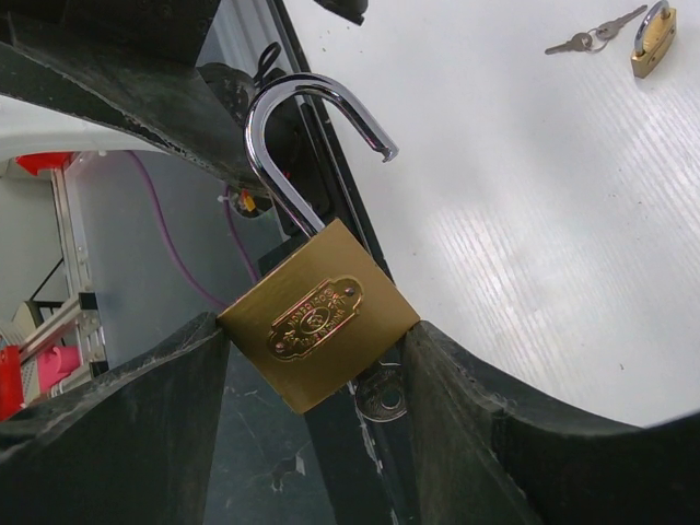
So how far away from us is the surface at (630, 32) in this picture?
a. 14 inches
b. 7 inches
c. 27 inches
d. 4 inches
a
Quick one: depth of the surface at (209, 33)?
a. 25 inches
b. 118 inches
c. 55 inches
a
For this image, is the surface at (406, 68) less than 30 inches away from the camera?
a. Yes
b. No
a
